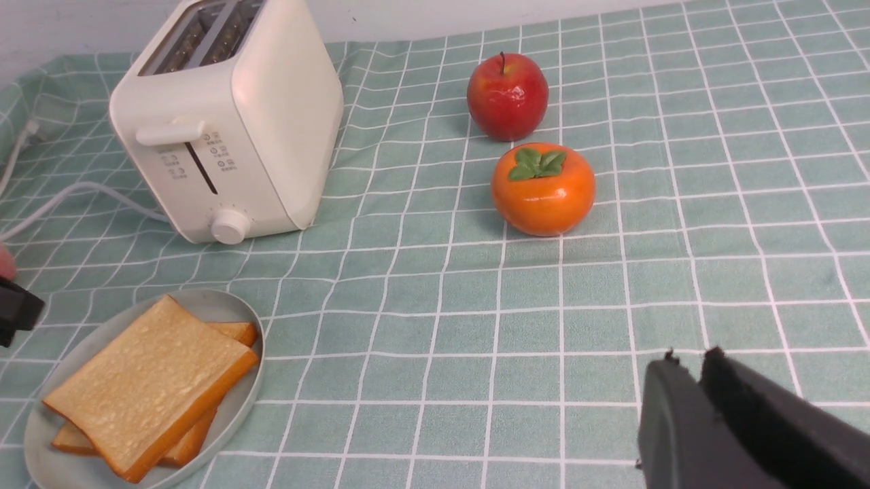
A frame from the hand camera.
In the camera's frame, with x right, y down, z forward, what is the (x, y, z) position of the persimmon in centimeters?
(7.3, -5.4, 47.9)
